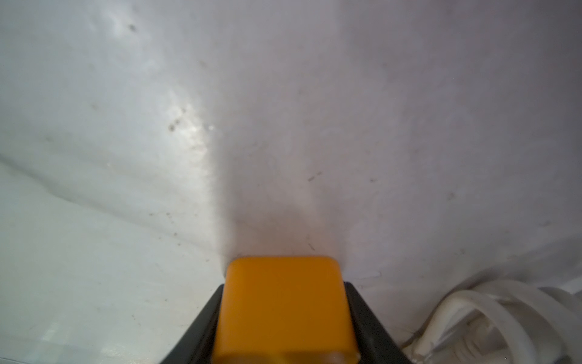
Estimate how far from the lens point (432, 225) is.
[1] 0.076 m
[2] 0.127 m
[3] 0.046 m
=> 1
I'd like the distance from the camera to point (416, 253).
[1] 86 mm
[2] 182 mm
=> 1
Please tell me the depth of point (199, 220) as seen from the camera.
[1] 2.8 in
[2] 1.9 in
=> 1
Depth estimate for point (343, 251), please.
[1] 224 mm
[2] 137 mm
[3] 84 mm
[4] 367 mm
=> 3
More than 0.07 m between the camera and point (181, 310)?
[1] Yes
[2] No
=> 1
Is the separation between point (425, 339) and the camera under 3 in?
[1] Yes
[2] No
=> 2
